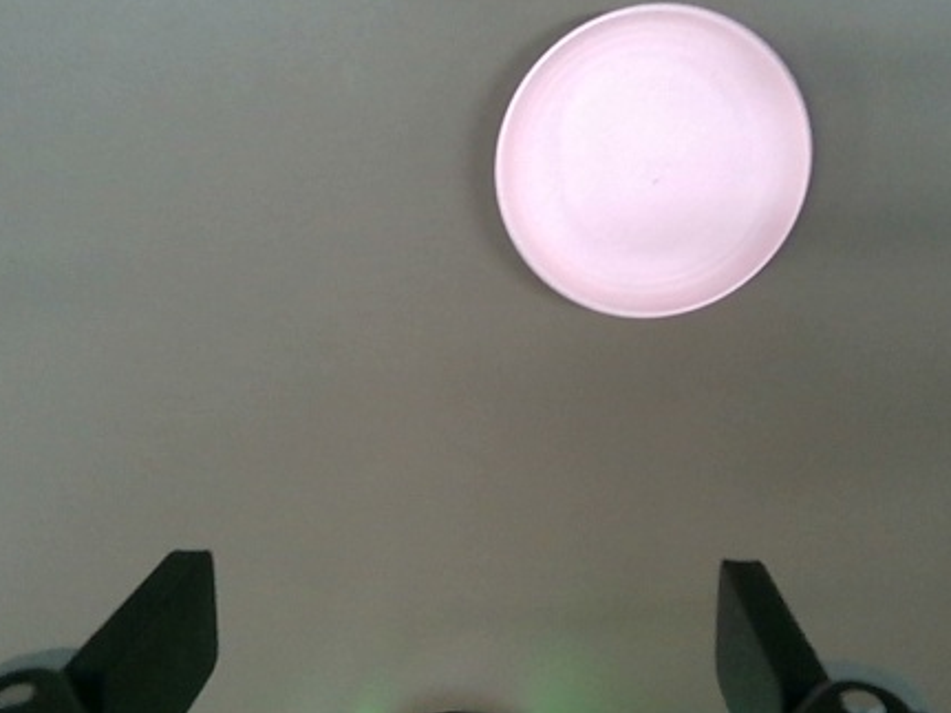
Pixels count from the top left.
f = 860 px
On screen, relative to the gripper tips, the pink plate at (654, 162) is higher.
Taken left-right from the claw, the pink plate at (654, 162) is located 10 cm to the right.
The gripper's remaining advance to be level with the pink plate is 40 cm.
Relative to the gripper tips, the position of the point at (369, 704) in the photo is lower.
